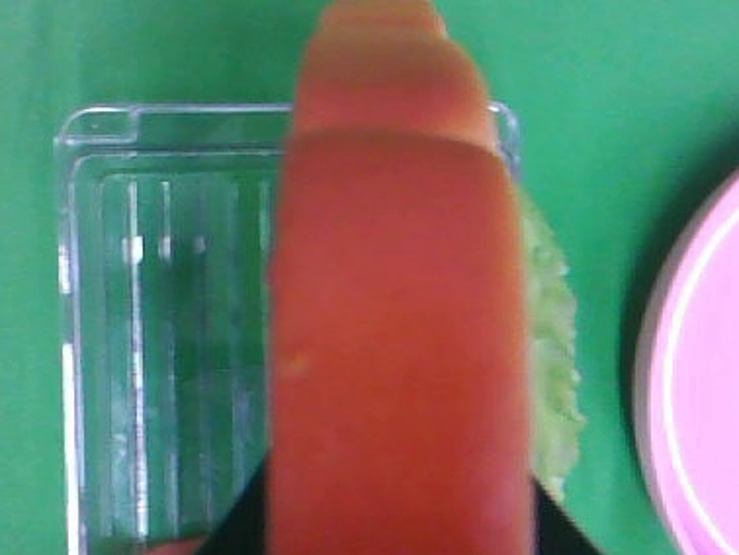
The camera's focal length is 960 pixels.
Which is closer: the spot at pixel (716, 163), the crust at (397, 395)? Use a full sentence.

Between the spot at pixel (716, 163) and the crust at (397, 395), the one closer to the camera is the crust at (397, 395).

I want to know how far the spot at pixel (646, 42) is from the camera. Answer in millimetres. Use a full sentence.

The distance between the lens and the spot at pixel (646, 42) is 349 millimeters.

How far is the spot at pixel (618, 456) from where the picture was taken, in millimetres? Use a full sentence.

The range from the camera to the spot at pixel (618, 456) is 364 millimeters.

